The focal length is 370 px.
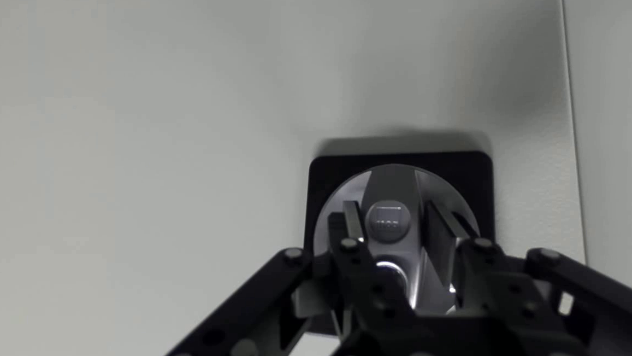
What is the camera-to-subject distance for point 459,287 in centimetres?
12.1

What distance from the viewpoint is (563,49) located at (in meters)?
0.172

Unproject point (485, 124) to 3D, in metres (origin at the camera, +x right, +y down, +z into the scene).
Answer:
(0.080, -0.025, 0.175)

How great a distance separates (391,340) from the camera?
75 millimetres

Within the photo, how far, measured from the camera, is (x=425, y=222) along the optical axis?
159 millimetres

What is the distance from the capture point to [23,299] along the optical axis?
252 millimetres

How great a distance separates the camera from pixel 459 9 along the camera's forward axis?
190 millimetres

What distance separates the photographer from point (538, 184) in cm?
16.4

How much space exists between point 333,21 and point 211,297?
16.9 cm

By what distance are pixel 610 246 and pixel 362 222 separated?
0.119 m

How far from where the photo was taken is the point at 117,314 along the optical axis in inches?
8.88

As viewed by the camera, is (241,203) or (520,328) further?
(241,203)

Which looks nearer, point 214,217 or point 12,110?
point 214,217

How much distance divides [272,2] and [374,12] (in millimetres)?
66

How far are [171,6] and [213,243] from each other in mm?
165

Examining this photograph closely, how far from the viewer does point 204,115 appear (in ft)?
0.756

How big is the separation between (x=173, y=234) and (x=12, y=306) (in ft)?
0.446

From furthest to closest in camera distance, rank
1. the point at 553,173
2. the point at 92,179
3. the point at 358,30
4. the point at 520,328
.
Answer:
the point at 92,179
the point at 358,30
the point at 553,173
the point at 520,328

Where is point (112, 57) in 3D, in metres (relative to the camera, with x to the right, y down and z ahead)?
(-0.143, -0.085, 0.264)

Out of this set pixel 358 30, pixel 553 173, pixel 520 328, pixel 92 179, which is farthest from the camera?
pixel 92 179

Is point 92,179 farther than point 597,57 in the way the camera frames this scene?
Yes

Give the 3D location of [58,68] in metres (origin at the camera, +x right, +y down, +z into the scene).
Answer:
(-0.190, -0.081, 0.279)

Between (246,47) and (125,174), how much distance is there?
112 mm
